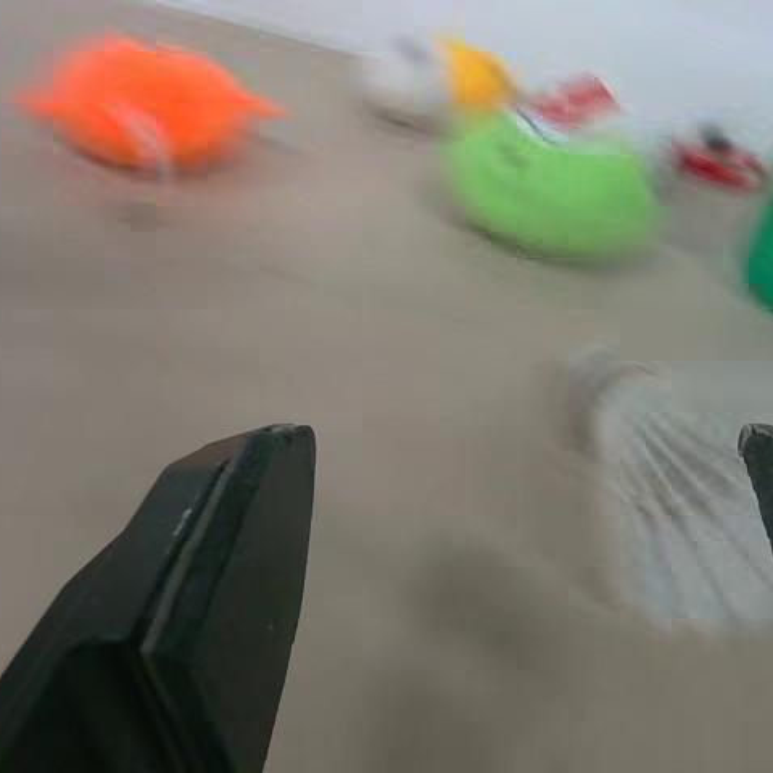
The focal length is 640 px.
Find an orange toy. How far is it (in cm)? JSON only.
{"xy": [137, 105], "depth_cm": 28.0}
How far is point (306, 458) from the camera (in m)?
0.096
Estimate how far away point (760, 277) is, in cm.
29.8
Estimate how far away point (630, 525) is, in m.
0.158
